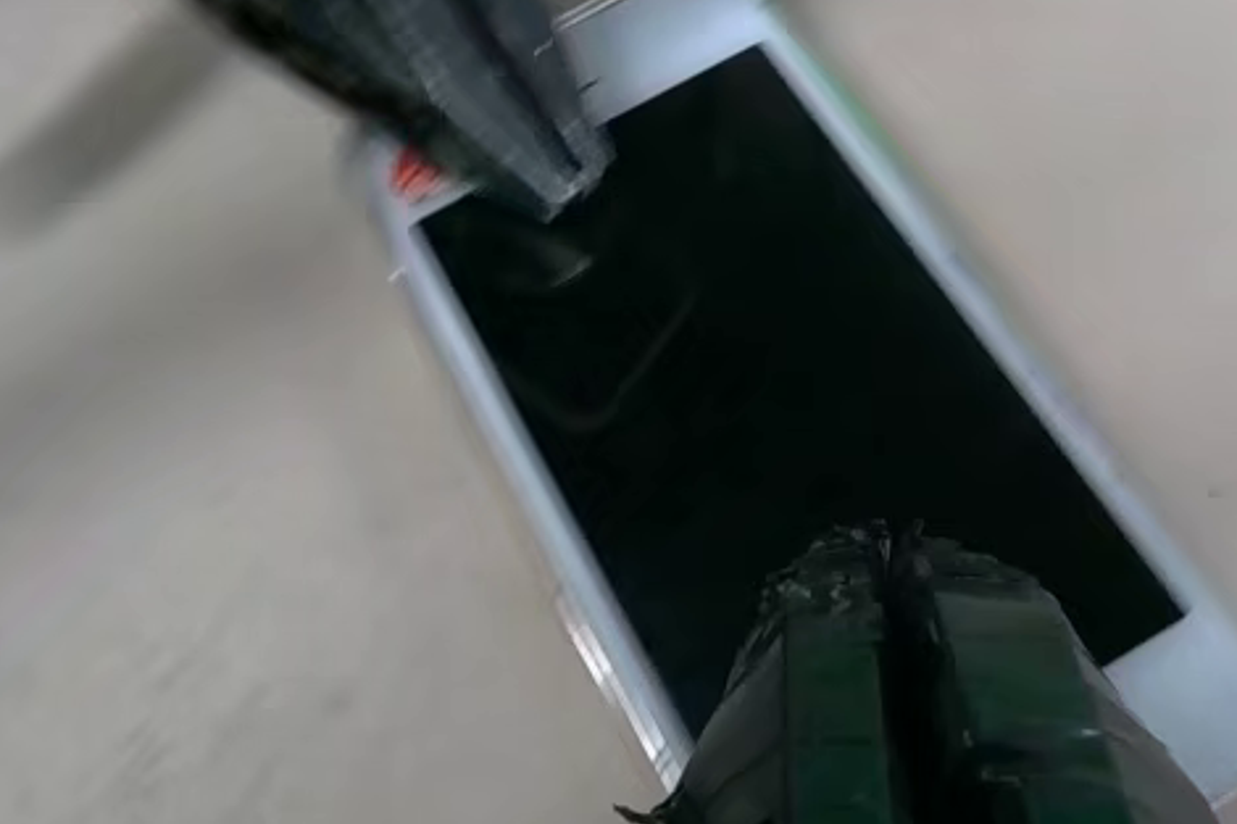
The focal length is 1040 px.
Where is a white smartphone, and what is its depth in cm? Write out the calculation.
Pixel: (748, 354)
Edges: (573, 635), (1005, 320)
Span in pixels = √((1005 - 573)² + (635 - 320)²) = 535 px
Actual span ≈ 5.9 cm
Distance = focal length · actual span / span in pixels = 1040 · 5.9 / 535 = 11.5 cm
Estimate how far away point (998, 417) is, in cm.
11.5
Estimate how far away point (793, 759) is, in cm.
6.3
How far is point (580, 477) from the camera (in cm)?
11.7
